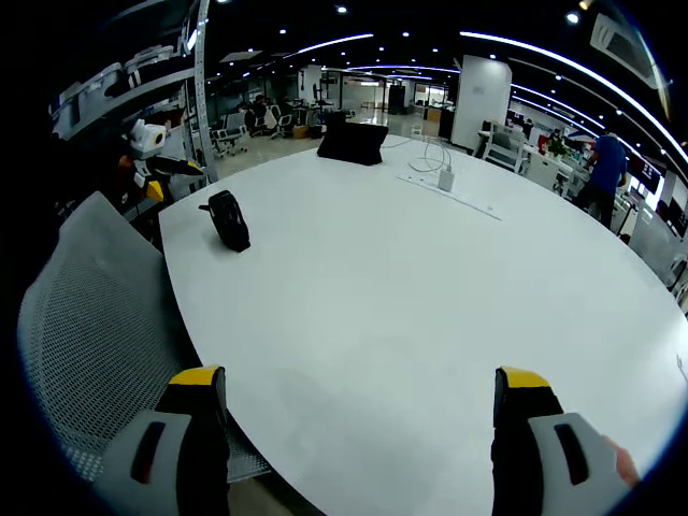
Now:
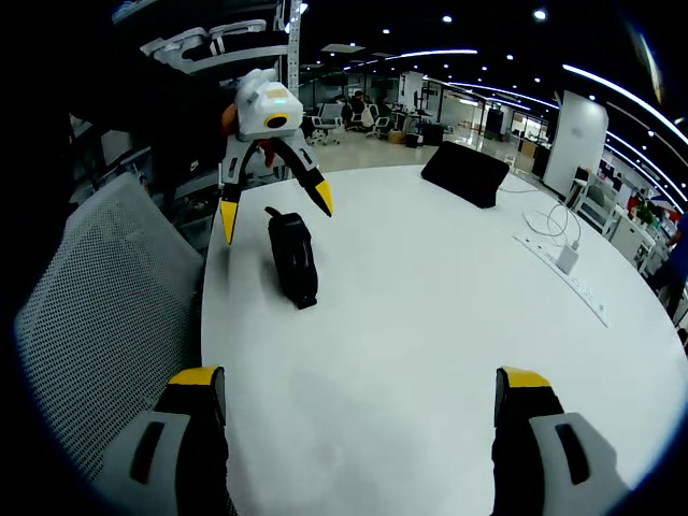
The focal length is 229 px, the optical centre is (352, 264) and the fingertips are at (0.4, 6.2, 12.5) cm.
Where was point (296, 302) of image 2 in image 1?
[234, 249]
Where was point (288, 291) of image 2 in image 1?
[228, 243]
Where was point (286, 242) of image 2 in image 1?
[222, 207]
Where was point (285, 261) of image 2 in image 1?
[223, 218]
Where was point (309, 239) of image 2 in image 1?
[236, 204]
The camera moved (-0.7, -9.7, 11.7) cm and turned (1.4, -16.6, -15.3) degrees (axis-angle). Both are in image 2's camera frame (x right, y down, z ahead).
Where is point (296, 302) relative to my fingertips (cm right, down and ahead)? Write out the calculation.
Same point in image 1: (234, 249)
Lens distortion: too large to triangulate
Depth by eye ≈ 26.3 cm
Right of the camera ≈ -6.6 cm
Down from the camera ≈ 4.5 cm
From the fingertips = (right, down, depth) − fingertips = (-6.6, 4.5, 26.3) − (0.4, 6.2, 12.5) = (-7.0, -1.7, 13.8) cm
Is that point where the fingertips would close? no
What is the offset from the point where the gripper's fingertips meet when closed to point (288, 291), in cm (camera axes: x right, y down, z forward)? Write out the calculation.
Same point in image 1: (228, 243)
Lens distortion: too large to triangulate
Depth by eye ≈ 25.7 cm
Right of the camera ≈ -7.4 cm
Down from the camera ≈ 3.2 cm
From the fingertips = (right, down, depth) − fingertips = (-7.4, 3.2, 25.7) − (0.4, 6.2, 12.5) = (-7.8, -3.0, 13.2) cm
Is that point where the fingertips would close? no
